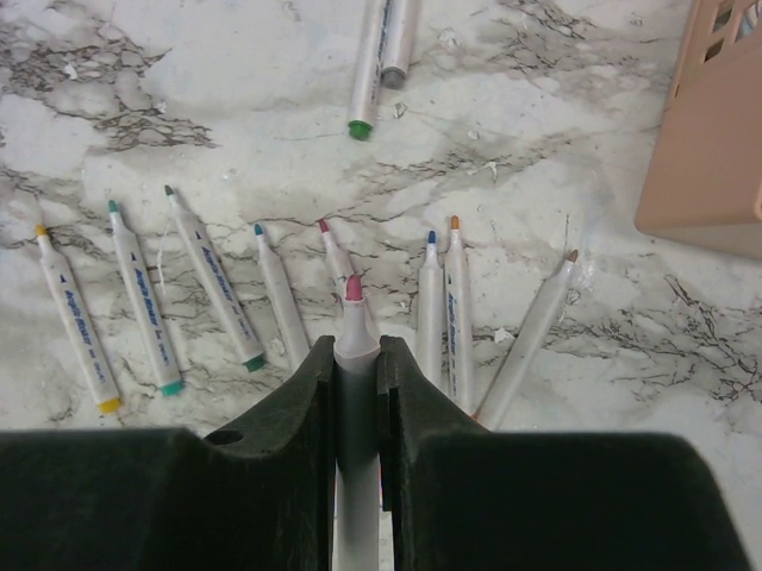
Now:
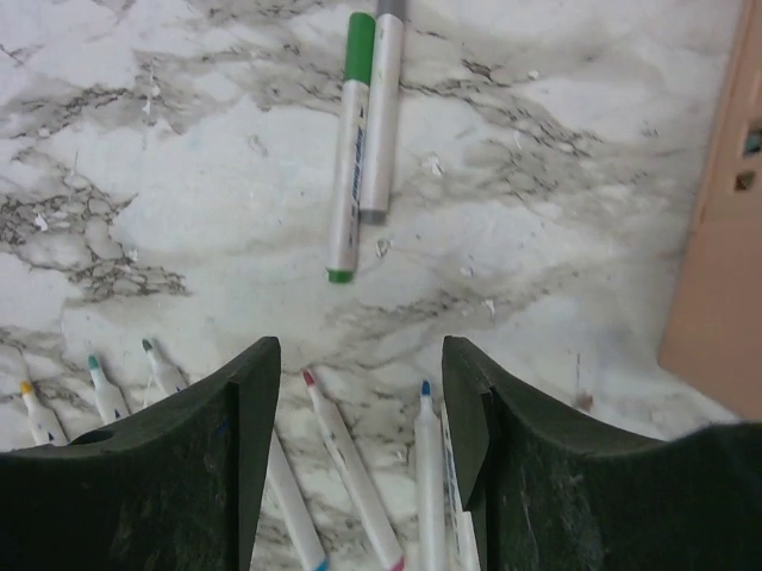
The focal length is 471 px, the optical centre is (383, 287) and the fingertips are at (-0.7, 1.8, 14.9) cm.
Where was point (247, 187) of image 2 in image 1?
[278, 48]
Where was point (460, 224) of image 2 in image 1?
[470, 92]
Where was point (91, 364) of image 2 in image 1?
[110, 208]
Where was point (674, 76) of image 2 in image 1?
out of view
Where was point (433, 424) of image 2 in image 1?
[437, 271]
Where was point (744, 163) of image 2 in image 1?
[715, 35]
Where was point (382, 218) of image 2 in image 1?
[402, 82]
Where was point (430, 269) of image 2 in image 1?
[441, 132]
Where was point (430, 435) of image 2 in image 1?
[434, 280]
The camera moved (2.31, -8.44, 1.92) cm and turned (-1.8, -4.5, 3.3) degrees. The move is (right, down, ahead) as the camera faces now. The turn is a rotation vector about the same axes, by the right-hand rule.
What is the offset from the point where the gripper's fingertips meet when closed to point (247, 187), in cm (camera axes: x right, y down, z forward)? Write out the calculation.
Same point in image 1: (278, 48)
Lens distortion: small
Corrected for the turn = (278, 48) rotated by (1.8, 4.5, -3.3) degrees = (301, 38)
Shift in y = 38 − 187 = -149 px
Pixels from centre = 38 − 287 = -249 px
Depth = (focal length × move down − pixels from centre × move ahead) ÷ shift = (471 × (-8.44) − (-249) × 1.92) ÷ (-149) = (-3975.24 − (-478.08)) ÷ (-149) = -3497.16 ÷ (-149) = 23.5 cm
Right of the camera = (x − centre x) × depth ÷ focal length = (247 − 383) × 23.5 ÷ 471 = -6.8 cm
Down from the camera = (y − centre y) × depth ÷ focal length = (187 − 287) × 23.5 ÷ 471 = -5.0 cm
Offset = (right, down, depth) − fingertips = (-6.8, -5.0, 23.5) − (-0.7, 1.8, 14.9) = (-6.1, -6.8, 8.6) cm
Would closing now pinch that exact spot? no
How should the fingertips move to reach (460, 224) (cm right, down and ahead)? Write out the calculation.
Same point in image 1: (470, 92)
Lens distortion: small
Corrected for the turn = (470, 92) rotated by (1.8, 4.5, -3.3) degrees = (498, 65)
Shift in y = 65 − 224 = -159 px
Pixels from centre = 65 − 287 = -222 px
Depth = (focal length × move down − pixels from centre × move ahead) ÷ shift = (471 × (-8.44) − (-222) × 1.92) ÷ (-159) = (-3975.24 − (-426.24)) ÷ (-159) = -3549 ÷ (-159) = 22.3 cm
Right of the camera = (x − centre x) × depth ÷ focal length = (460 − 383) × 22.3 ÷ 471 = 3.6 cm
Down from the camera = (y − centre y) × depth ÷ focal length = (224 − 287) × 22.3 ÷ 471 = -3.0 cm
Offset = (right, down, depth) − fingertips = (3.6, -3.0, 22.3) − (-0.7, 1.8, 14.9) = (4.3, -4.8, 7.4) cm
Would closing now pinch that exact spot? no
